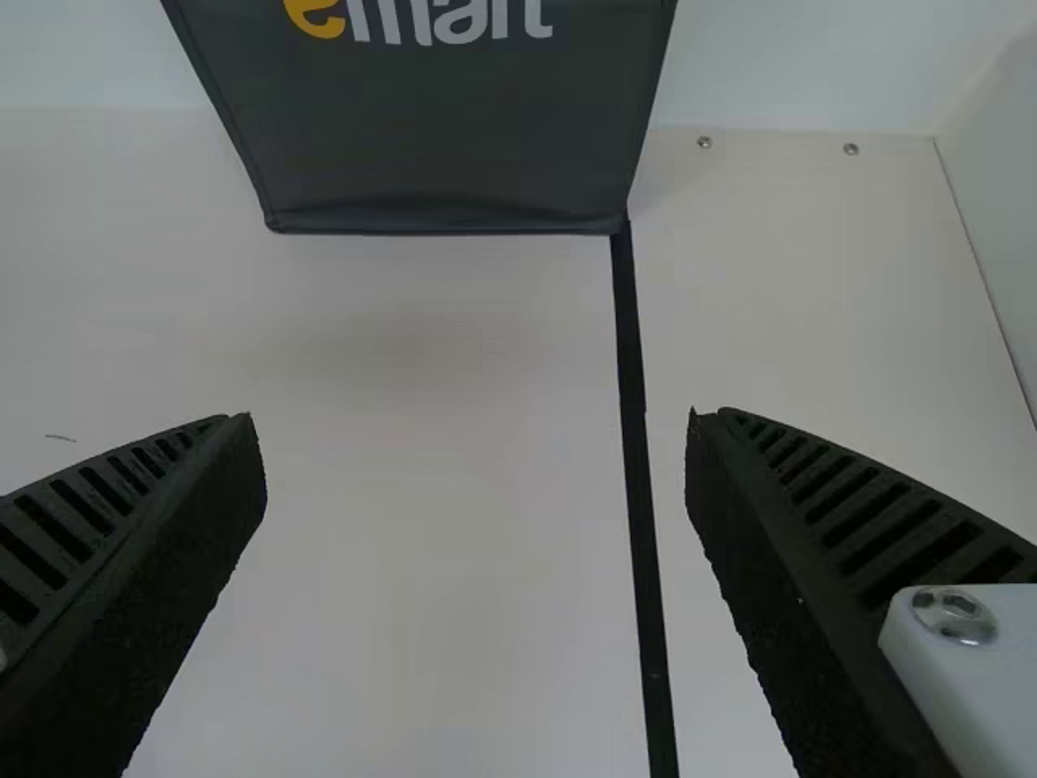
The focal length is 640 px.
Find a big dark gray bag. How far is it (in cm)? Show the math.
Pixel: (376, 114)
Edge pixels: (222, 116), (647, 116)
Size in pixels = 647 - 222 = 425 px
Actual size ≈ 28.4 cm
Depth = focal length · actual size / size in pixels = 640 · 28.4 / 425 = 42.8 cm
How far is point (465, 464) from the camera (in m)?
0.45
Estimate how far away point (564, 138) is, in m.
0.44
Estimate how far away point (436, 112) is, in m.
0.41
